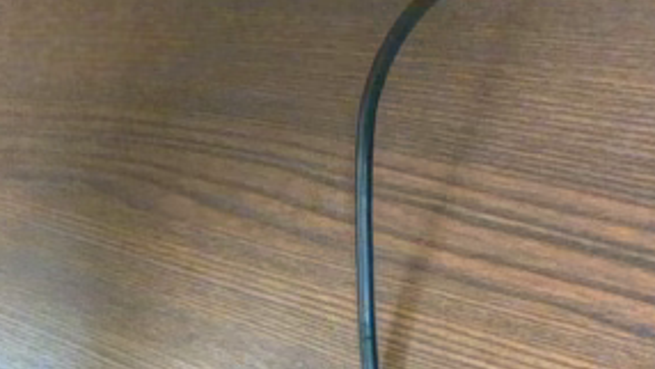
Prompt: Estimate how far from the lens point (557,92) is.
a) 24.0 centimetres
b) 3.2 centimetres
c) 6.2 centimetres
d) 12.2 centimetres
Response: a

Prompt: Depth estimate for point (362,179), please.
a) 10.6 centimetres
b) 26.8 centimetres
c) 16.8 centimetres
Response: b

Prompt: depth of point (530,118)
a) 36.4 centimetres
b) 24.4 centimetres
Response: b

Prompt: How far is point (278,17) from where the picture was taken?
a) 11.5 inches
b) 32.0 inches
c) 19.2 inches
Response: a

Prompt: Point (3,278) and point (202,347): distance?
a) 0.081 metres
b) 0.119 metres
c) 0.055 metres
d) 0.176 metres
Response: b

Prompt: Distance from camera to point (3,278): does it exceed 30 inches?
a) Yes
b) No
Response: b

